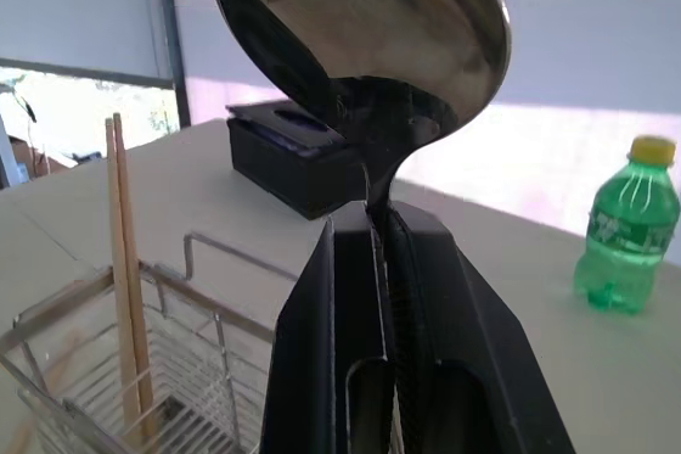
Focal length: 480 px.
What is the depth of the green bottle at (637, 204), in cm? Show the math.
True size ≈ 16.2 cm
Edge pixels: (602, 309), (660, 137)
Size in pixels = √((660 - 602)² + (309 - 137)²) = 182 px
Depth = focal length · true size / size in pixels = 480 · 16.2 / 182 = 42.7 cm
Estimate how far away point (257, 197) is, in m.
0.655
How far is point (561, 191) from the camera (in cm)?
78.6
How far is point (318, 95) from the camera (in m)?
0.106
